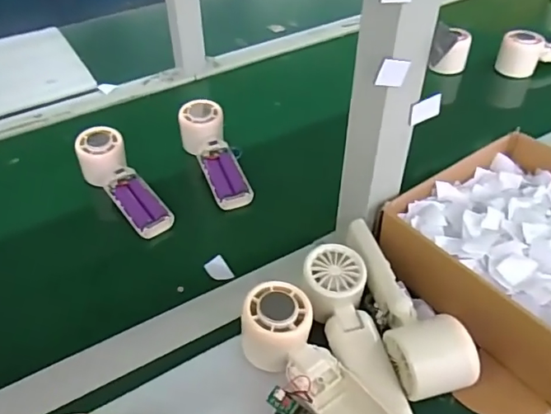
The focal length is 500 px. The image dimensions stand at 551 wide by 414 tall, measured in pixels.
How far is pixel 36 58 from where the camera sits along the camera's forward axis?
3.200 feet

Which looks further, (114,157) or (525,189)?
(114,157)

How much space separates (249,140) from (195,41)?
0.20m

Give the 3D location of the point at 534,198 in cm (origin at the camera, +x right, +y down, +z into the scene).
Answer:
(25.3, -0.9, 51.1)

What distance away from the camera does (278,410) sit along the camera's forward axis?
15.00 inches

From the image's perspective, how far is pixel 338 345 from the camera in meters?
0.41

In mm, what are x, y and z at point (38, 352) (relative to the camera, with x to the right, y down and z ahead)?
(-280, 171, 572)

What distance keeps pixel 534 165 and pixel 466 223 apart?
0.460 ft

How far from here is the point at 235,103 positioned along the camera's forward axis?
2.530 feet

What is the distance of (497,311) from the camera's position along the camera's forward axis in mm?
420

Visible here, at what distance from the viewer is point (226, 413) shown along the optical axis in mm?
402

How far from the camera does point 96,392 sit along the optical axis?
41.0 centimetres

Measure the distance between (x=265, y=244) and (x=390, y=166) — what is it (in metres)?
0.28

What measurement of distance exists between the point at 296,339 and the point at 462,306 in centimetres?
15.6

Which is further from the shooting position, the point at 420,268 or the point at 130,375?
the point at 420,268

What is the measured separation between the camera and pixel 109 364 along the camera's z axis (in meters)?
0.43

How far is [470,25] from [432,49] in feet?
2.75

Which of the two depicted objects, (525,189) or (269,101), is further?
(269,101)

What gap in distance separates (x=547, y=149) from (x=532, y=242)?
14.1 centimetres

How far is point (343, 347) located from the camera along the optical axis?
41.1 cm

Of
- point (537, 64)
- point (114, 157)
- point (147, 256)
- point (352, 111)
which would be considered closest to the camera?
point (352, 111)

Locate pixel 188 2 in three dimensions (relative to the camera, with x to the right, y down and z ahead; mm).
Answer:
(-130, -302, 722)

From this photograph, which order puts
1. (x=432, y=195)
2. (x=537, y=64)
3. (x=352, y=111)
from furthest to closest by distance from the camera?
(x=537, y=64), (x=432, y=195), (x=352, y=111)
